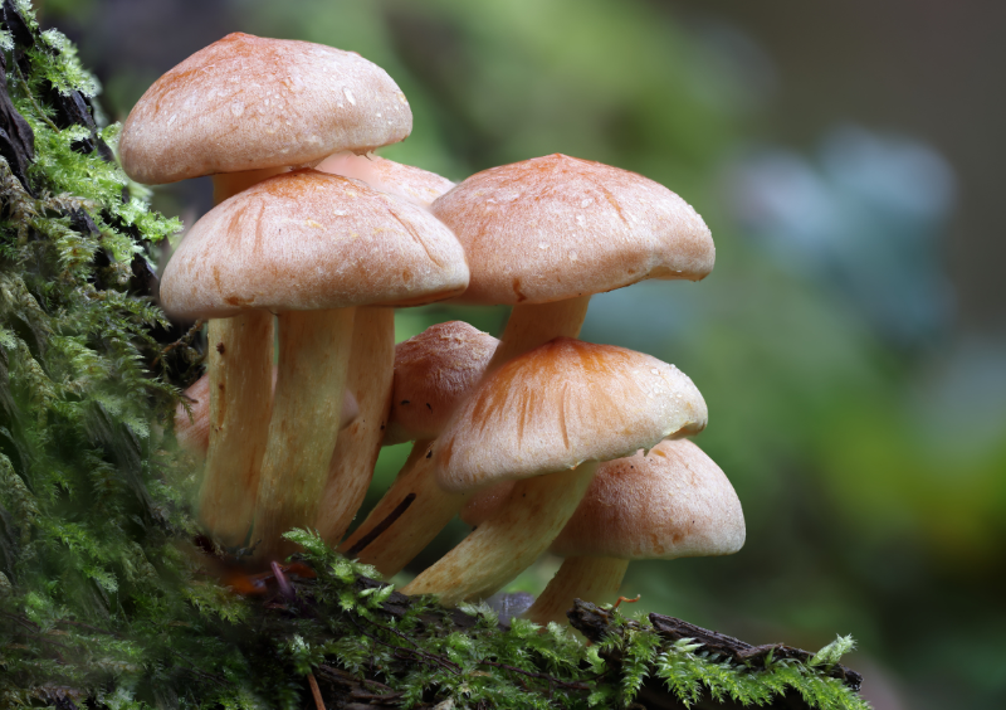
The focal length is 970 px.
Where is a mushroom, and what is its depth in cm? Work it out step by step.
Position in the image: (240, 150)
Opposite edges: (218, 535), (270, 40)
Apparent span = √((270 - 218)² + (535 - 40)²) = 498 px
Physical span ≈ 8.3 cm
Depth = focal length × physical span / apparent span = 970 × 8.3 / 498 = 16.2 cm
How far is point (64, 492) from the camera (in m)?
0.144
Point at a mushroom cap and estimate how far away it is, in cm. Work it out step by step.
Position in the image: (312, 251)
Opposite edges: (171, 258), (458, 243)
Apparent span = √((458 - 171)² + (258 - 243)²) = 287 px
Physical span ≈ 4.4 cm
Depth = focal length × physical span / apparent span = 970 × 4.4 / 287 = 14.9 cm
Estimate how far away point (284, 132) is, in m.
0.155
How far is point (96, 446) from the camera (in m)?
0.149
